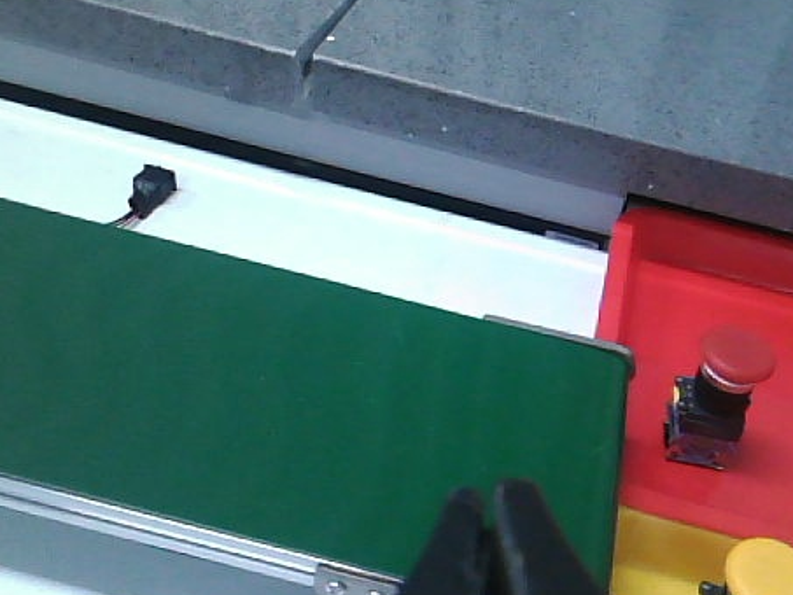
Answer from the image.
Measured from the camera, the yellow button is 0.337 m away.
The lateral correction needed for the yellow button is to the right.
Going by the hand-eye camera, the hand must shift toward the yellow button down.
